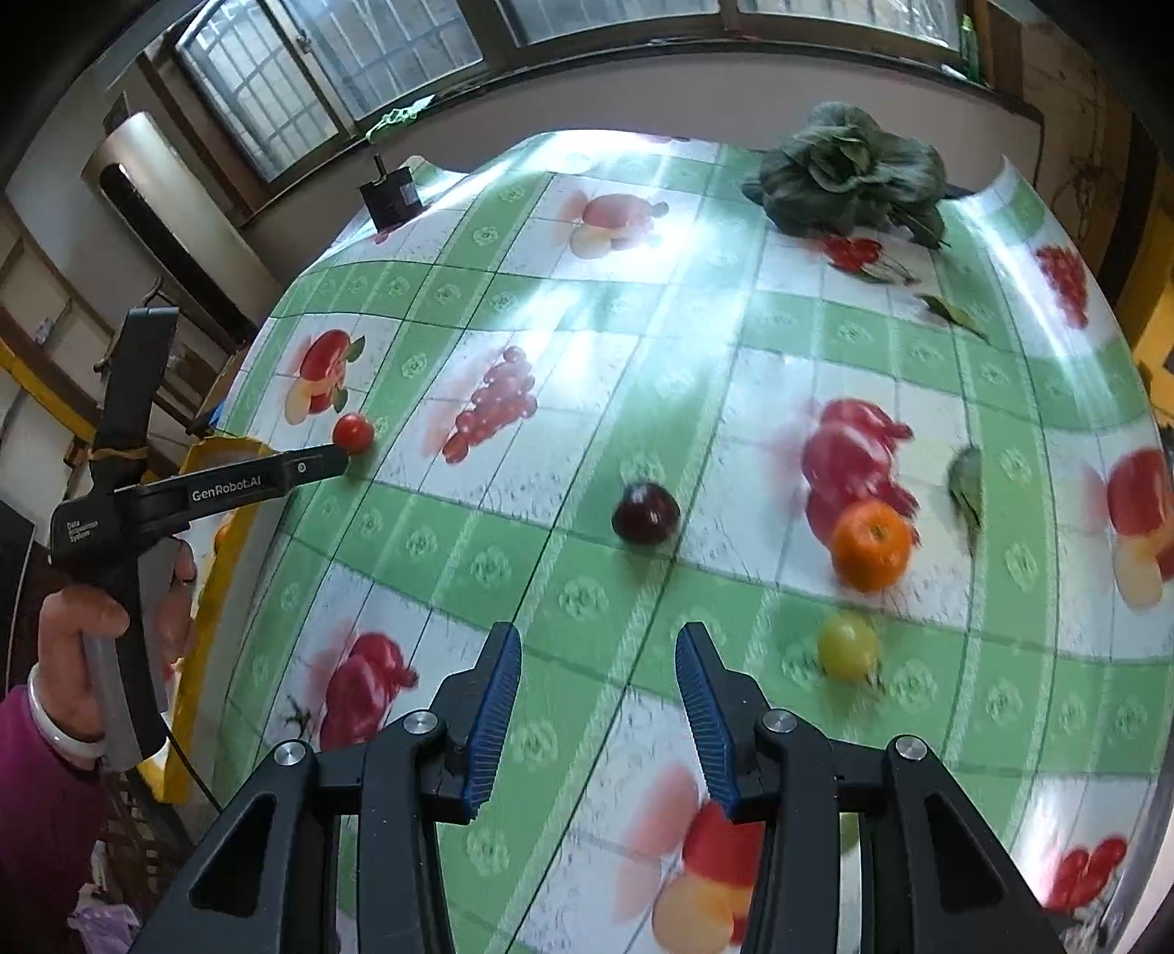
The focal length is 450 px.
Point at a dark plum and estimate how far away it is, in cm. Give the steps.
Position in the image: (646, 514)
Edges: (632, 546), (662, 487)
Size in pixels = √((662 − 632)² + (546 − 487)²) = 66 px
Physical size ≈ 2.8 cm
Distance = focal length × physical size ÷ size in pixels = 450 × 2.8 ÷ 66 = 19.1 cm
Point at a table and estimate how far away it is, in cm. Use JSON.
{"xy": [587, 352], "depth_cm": 26.9}
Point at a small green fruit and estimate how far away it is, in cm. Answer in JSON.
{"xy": [847, 646], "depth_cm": 14.5}
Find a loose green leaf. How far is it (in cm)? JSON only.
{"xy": [968, 483], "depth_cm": 16.5}
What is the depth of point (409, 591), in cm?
23.0
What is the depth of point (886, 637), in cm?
15.6
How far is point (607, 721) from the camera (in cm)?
17.5
